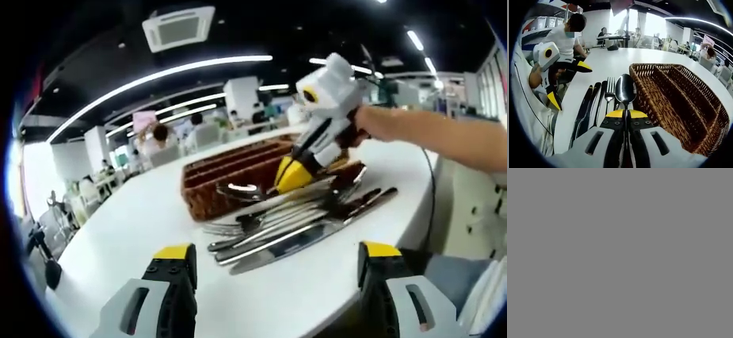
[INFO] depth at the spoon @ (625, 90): 150 mm
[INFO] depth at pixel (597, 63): 331 mm
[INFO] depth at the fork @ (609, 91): 185 mm
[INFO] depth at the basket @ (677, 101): 131 mm
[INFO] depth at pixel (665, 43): 3252 mm
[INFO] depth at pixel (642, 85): 133 mm
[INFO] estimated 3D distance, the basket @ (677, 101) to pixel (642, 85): 94 mm
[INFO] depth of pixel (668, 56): 547 mm
